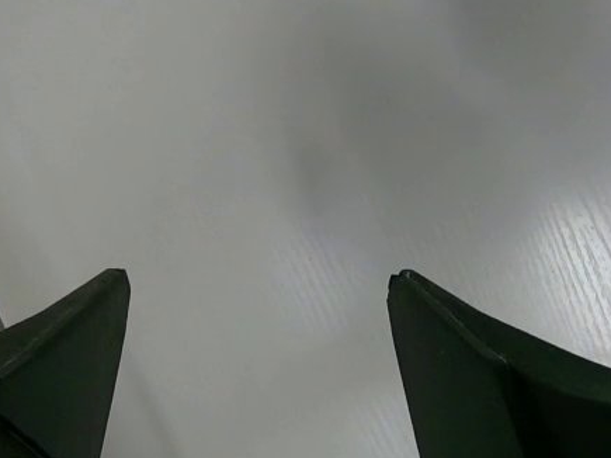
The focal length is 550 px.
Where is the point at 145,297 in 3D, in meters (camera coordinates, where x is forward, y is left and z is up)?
(0.370, 0.108, -0.046)

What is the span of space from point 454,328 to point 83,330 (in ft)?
0.236

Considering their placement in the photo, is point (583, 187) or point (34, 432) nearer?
point (34, 432)

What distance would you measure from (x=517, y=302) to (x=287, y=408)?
6.03 inches

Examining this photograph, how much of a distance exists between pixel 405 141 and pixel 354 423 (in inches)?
6.66

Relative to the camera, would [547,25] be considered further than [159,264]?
No

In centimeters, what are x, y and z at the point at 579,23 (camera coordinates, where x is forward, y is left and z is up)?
(24.9, -12.2, 9.2)

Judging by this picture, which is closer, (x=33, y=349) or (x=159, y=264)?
(x=33, y=349)

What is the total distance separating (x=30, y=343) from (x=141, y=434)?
1.124 feet

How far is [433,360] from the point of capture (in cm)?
11.5

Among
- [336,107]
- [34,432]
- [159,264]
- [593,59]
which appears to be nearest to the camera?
[34,432]

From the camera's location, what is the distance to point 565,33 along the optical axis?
251 mm

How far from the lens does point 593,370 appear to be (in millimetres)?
84

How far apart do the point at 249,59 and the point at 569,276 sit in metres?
0.200

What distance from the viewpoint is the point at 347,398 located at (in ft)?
1.094

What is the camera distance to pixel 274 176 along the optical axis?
0.317 metres

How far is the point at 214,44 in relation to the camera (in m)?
0.311

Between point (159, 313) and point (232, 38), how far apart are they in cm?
18.5

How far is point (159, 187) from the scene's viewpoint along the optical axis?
346mm

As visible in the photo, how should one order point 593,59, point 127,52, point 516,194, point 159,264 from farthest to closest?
point 159,264, point 127,52, point 516,194, point 593,59

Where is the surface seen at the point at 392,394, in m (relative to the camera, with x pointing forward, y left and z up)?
(0.323, -0.049, -0.093)

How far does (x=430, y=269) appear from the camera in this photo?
29.8 cm

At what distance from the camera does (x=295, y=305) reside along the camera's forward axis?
33.1 centimetres
